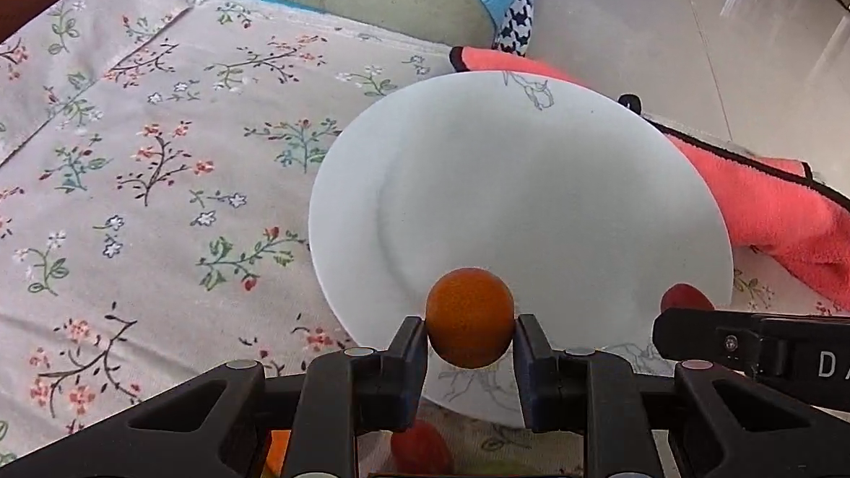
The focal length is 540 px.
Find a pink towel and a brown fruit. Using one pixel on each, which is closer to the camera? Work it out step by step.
Pink towel: pixel (772, 203), depth ≈ 27.8 cm
Brown fruit: pixel (467, 305), depth ≈ 14.5 cm
Comparison: 14.5 < 27.8
Closer: brown fruit
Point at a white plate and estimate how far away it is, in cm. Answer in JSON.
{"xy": [531, 180], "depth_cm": 28.5}
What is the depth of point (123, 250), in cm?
20.7
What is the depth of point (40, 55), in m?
0.247
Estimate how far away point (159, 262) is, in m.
0.209
